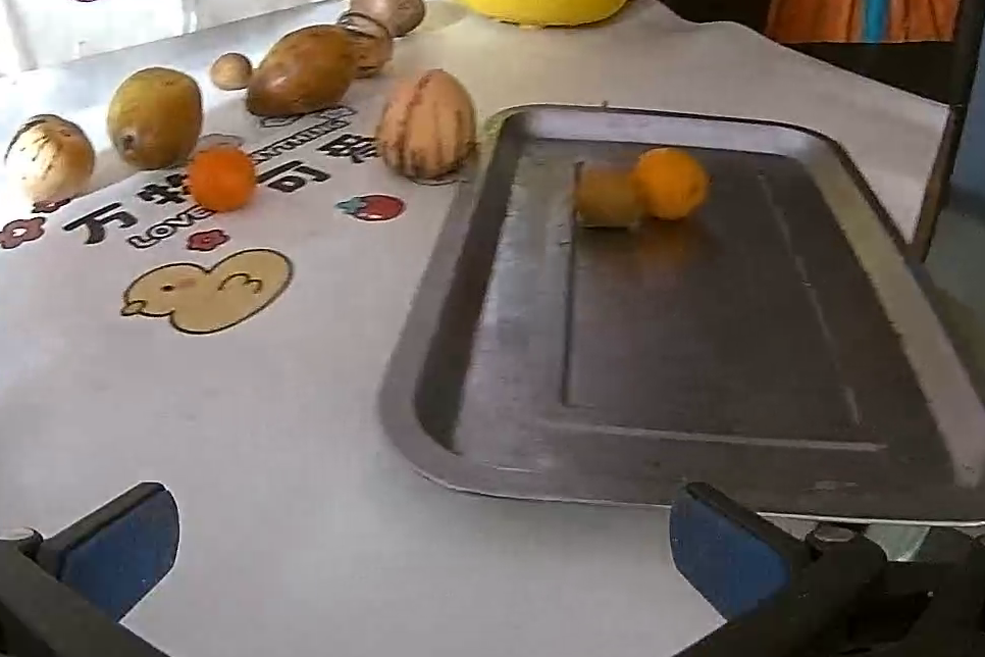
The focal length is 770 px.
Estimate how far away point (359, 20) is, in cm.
49.3
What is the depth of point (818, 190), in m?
0.363
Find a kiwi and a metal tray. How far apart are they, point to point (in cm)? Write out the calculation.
Kiwi: pixel (607, 196), depth ≈ 32.7 cm
Metal tray: pixel (722, 441), depth ≈ 22.1 cm
Difference in the image plane ≈ 9.0 cm
Depth difference = 32.7 - 22.1 = 10.6 cm
Total distance = sqrt(difference in the image plane^2 + depth difference^2) = sqrt(9.0^2 + 10.6^2) = 13.9 cm
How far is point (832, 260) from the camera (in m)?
0.306
